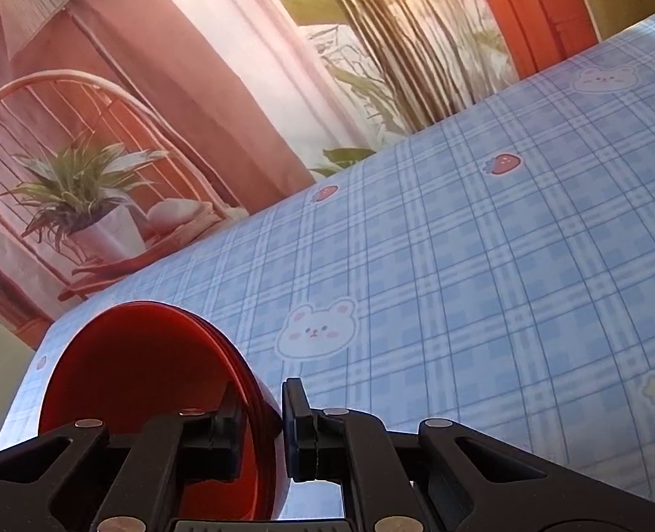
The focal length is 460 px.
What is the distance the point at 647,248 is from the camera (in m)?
0.230

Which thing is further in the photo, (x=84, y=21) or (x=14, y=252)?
(x=14, y=252)

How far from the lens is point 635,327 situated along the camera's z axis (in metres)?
0.207

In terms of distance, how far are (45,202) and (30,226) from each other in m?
0.080

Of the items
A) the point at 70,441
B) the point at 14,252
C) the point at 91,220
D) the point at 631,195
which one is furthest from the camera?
the point at 14,252

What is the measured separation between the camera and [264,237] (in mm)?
466

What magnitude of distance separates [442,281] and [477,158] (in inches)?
4.96

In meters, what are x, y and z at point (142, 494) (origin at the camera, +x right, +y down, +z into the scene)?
(-0.027, 0.034, 0.061)

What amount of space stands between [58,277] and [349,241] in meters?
0.667

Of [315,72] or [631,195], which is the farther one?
[315,72]

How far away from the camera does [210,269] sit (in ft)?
1.591

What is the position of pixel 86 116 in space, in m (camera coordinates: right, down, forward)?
(-0.310, -0.201, 0.542)

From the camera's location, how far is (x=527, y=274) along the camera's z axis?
0.269 meters

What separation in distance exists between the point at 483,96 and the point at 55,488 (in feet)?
1.764

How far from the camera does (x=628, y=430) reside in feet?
0.582

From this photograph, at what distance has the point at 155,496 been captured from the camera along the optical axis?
0.201 feet

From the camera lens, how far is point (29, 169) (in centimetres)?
60.5

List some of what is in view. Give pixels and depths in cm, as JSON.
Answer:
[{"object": "tablecloth", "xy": [536, 280], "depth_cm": 26.3}]
